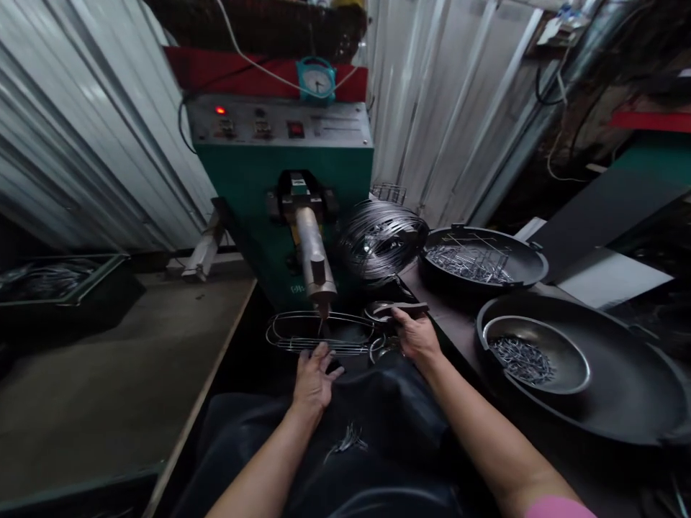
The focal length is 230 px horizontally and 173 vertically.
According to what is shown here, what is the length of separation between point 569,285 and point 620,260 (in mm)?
331

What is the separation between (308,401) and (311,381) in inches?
1.26

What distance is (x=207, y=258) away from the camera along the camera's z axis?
0.47 m

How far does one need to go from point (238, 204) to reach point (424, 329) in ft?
1.74

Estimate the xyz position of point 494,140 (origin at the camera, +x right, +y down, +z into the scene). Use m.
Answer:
(0.816, -0.858, 1.193)

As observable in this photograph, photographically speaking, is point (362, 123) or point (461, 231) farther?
point (461, 231)

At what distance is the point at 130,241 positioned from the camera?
1.31 meters

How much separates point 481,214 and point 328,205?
150.5 centimetres

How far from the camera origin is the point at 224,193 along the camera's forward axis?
53.6 cm

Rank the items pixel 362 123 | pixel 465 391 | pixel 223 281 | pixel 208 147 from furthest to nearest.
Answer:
1. pixel 223 281
2. pixel 362 123
3. pixel 208 147
4. pixel 465 391

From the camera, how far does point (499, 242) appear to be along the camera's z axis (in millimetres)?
776

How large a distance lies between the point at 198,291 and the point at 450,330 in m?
1.42

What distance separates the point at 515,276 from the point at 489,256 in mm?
138

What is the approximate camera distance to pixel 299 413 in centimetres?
32.1

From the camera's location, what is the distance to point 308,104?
1.636 ft

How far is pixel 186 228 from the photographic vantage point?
4.193 feet

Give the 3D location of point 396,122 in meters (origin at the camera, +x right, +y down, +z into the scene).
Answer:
(0.231, -0.808, 1.022)

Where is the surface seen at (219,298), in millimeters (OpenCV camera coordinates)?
(-713, 300, 1381)

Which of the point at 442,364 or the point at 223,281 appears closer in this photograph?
the point at 442,364

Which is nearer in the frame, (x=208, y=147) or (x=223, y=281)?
(x=208, y=147)

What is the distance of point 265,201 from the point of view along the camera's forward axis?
55.4 cm

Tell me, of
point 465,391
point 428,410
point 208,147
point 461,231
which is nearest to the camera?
point 465,391

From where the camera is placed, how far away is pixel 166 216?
3.987 feet
